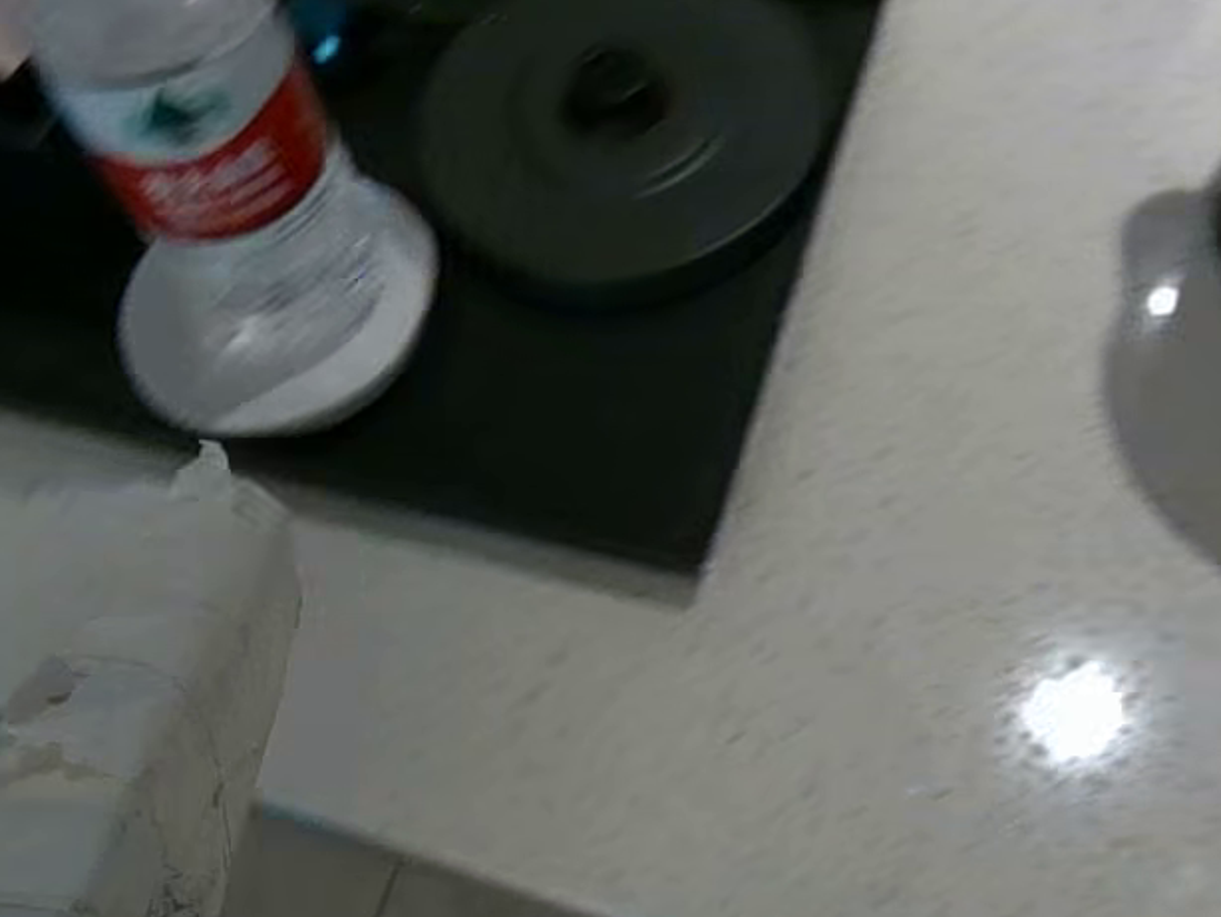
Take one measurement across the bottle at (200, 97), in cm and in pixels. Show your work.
True size ~ 5.9 cm
Edges: (88, 154), (296, 50)
Size in the image = sqrt((296 - 88)**2 + (154 - 50)**2) = 233 px
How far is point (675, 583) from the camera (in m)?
0.374
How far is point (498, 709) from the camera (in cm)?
36.4
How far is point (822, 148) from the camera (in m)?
0.421
